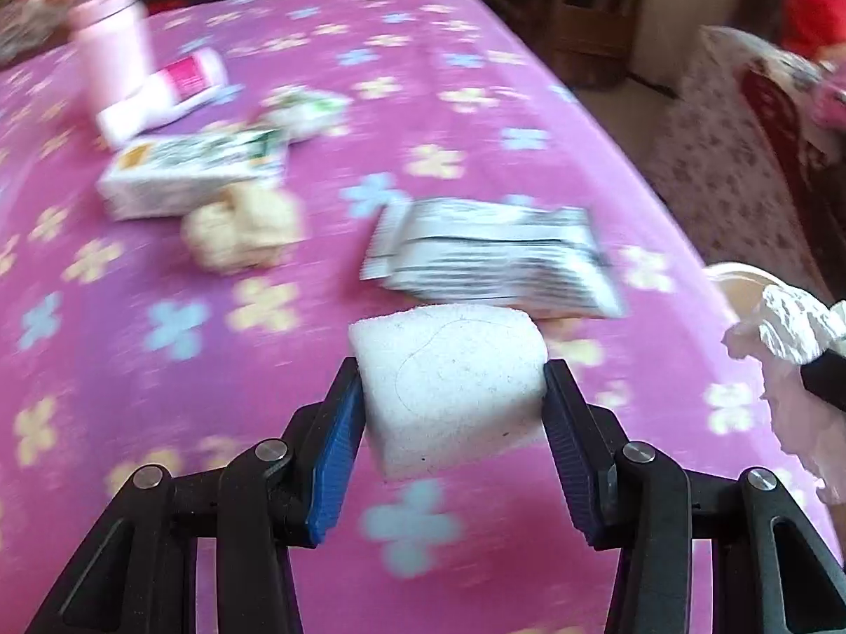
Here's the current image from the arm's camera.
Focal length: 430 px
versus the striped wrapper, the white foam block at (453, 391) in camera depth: closer
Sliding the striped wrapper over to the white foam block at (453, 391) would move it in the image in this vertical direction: down.
